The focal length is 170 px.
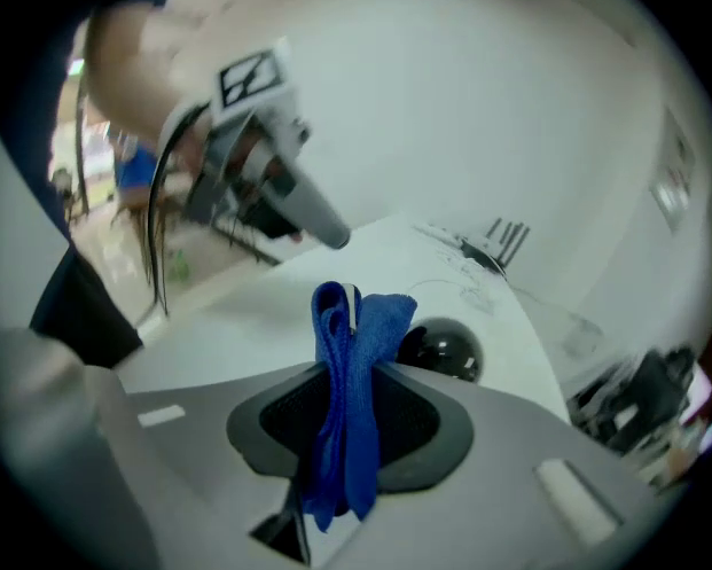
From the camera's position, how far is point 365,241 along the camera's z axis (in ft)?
1.624

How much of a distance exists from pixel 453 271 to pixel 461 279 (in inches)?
1.65

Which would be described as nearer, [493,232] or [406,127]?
[406,127]

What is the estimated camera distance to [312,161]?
899 mm

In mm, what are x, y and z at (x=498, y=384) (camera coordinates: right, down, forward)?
(215, 153, 200)

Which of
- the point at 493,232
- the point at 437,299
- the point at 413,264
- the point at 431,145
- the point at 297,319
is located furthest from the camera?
the point at 493,232

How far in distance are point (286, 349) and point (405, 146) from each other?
968 mm

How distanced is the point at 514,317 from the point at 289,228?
1.817 ft

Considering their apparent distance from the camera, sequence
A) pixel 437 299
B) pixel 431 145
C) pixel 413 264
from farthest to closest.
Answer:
pixel 431 145 > pixel 413 264 > pixel 437 299

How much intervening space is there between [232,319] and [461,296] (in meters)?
0.457

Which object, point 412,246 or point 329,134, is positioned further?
point 329,134

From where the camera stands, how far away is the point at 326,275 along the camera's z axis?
0.320 meters

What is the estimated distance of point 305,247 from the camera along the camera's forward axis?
1.222m

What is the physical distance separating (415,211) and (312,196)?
860 mm

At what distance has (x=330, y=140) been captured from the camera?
0.800 meters

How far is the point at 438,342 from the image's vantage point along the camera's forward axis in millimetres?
111

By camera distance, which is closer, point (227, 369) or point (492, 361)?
point (227, 369)

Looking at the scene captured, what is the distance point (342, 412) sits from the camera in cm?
9.5

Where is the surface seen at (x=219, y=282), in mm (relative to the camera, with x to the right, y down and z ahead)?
(-1106, -10, 1191)

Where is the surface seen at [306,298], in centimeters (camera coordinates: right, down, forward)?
(-7.7, 2.2, 26.3)

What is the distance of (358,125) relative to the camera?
71.0 cm

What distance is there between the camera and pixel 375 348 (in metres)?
0.111

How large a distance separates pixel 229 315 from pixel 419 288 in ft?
1.147
